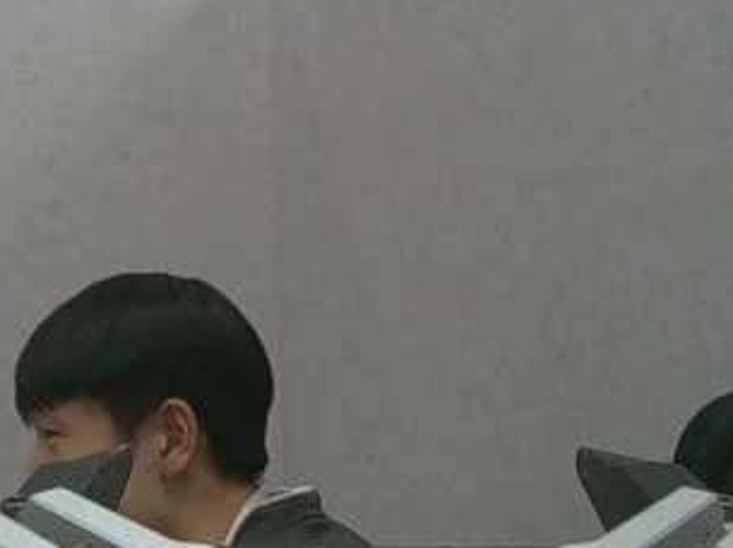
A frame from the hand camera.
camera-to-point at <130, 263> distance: 130.5 centimetres.
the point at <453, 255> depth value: 108.5 centimetres.
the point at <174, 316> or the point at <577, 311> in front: The point at <174, 316>.
